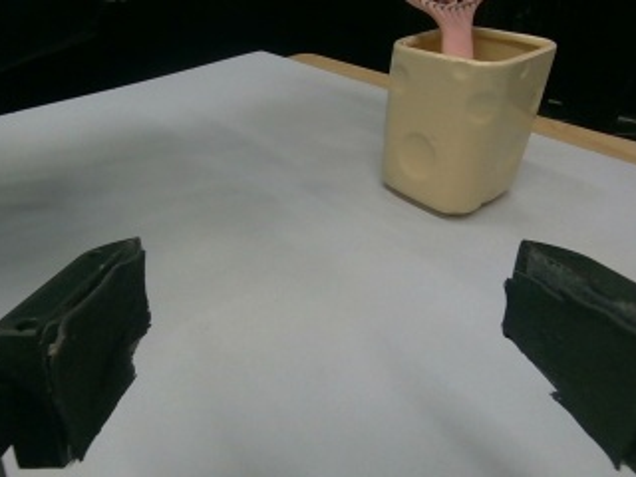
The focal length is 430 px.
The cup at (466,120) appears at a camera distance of 27.0 centimetres.
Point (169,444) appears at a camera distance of 18.3 centimetres.
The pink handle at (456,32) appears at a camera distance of 30.0 centimetres.
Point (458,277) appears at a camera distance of 27.0 centimetres.
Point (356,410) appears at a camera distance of 19.9 centimetres.
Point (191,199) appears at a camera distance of 34.1 centimetres.
